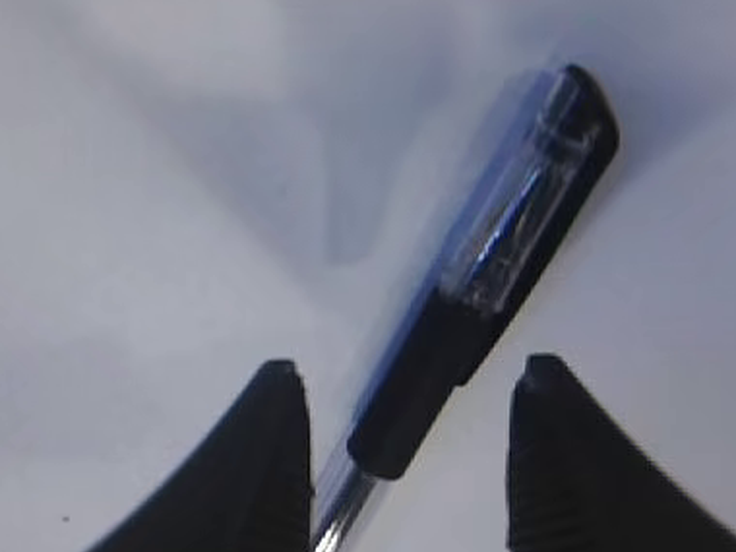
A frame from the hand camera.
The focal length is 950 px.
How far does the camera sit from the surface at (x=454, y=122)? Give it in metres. 0.136 m
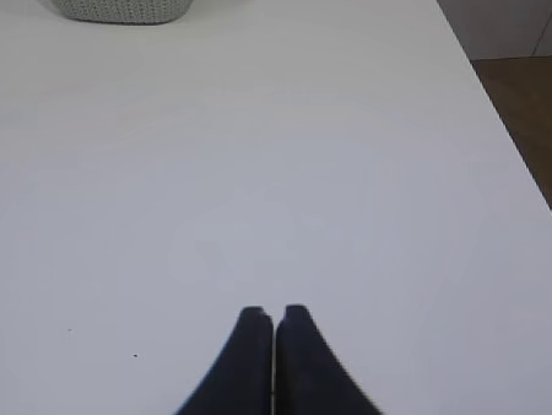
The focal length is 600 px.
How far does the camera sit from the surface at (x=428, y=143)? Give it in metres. 0.469 m
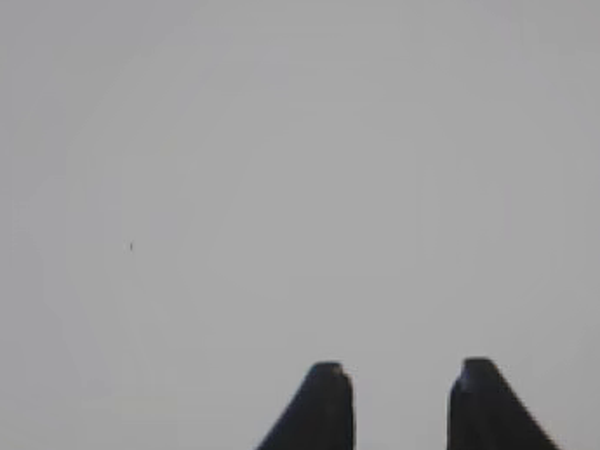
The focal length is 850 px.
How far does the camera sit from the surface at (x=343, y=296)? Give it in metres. 0.393 m
